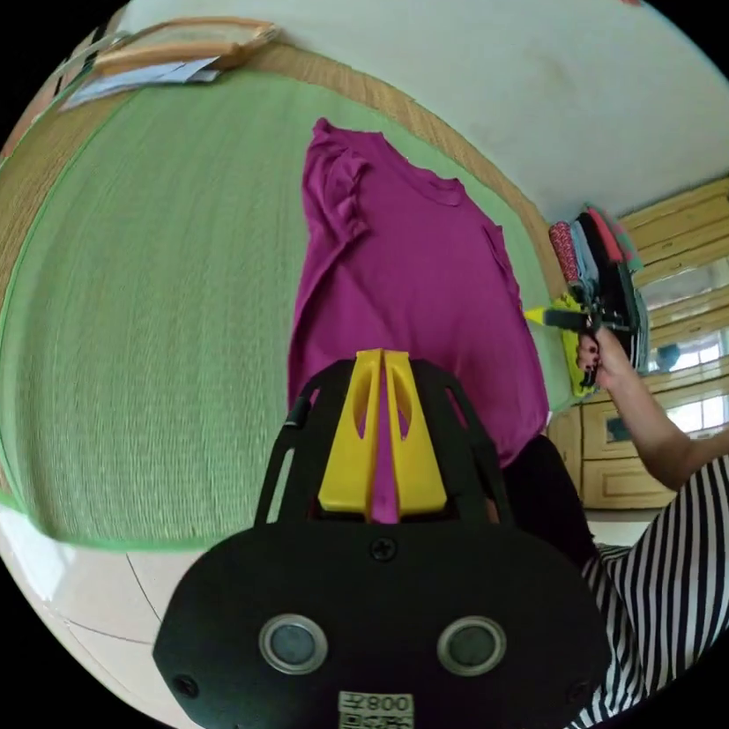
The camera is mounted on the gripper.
Q1. what is distance of pixel column 481, row 559 to the camera
Options: 23 millimeters | 76 millimeters | 139 millimeters | 42 millimeters
A1. 42 millimeters

Q2. Give me the depth of pixel column 374, row 572.
Options: 42 millimeters | 61 millimeters | 88 millimeters
A2. 42 millimeters

Q3. Please determine how far apart pixel column 304, row 457 and pixel column 417, row 481 are.
Options: 36 millimeters | 16 millimeters | 78 millimeters
A3. 36 millimeters

Q4. Estimate how far from the lens pixel column 417, row 481 is.
Options: 45 millimeters | 67 millimeters | 145 millimeters | 98 millimeters
A4. 67 millimeters

Q5. Checking: how far is pixel column 304, row 457 from my camera right now?
Options: 39 millimeters | 75 millimeters | 20 millimeters | 143 millimeters
A5. 75 millimeters

Q6. How far apart are pixel column 333, row 557 and pixel column 266, row 553 in real space, point to point, in mm?
A6. 16 millimeters

Q7. How far back from the lens is pixel column 436, row 469?
Options: 69 millimeters | 33 millimeters
A7. 69 millimeters

